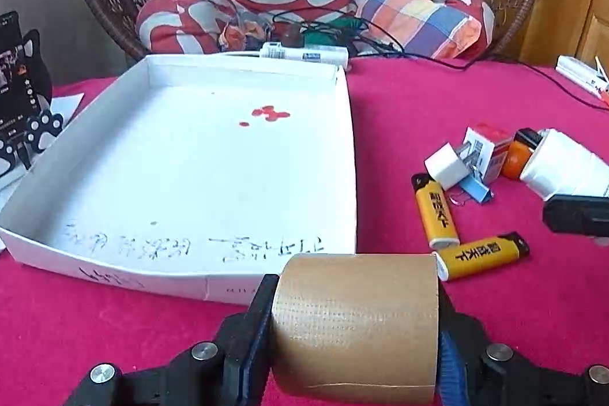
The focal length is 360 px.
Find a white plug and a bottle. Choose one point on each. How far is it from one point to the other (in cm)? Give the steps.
White plug: pixel (447, 164), depth ≈ 28.8 cm
Bottle: pixel (568, 164), depth ≈ 14.1 cm
Offset in the image plane ≈ 2.4 cm
Depth offset = 28.8 − 14.1 = 14.7 cm
Distance = √(offset in the image plane² + depth offset²) = √(2.4² + 14.7²) = 14.9 cm
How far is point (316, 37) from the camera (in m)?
0.612
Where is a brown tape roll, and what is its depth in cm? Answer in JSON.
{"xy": [354, 302], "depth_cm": 9.4}
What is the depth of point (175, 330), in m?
0.176
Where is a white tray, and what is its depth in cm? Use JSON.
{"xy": [181, 146], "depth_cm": 30.0}
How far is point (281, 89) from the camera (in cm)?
41.0
